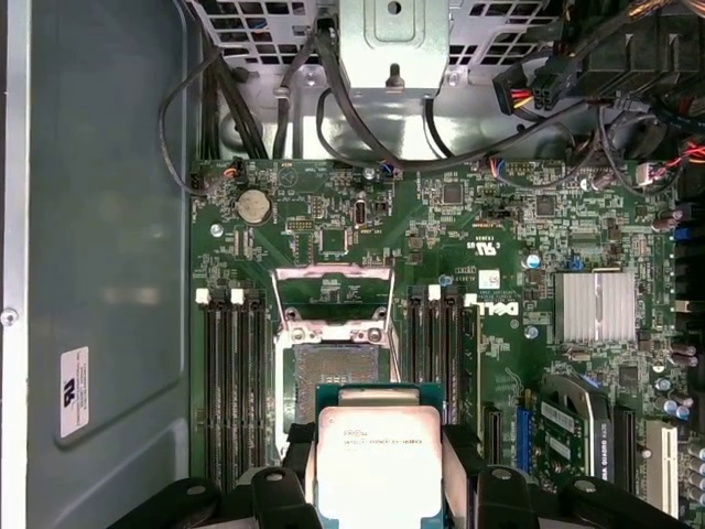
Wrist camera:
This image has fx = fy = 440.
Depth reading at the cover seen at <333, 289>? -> The camera is 10.6 in from the cover seen at <333, 289>.
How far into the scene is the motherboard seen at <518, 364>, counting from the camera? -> Looks like 10.6 in.
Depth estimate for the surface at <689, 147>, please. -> The camera is 9.9 in from the surface at <689, 147>.
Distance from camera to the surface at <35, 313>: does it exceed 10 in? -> No
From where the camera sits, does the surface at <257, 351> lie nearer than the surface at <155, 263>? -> No
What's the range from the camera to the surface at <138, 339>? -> Roughly 8.2 in from the viewpoint.
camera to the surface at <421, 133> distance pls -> I'd estimate 11.2 in.
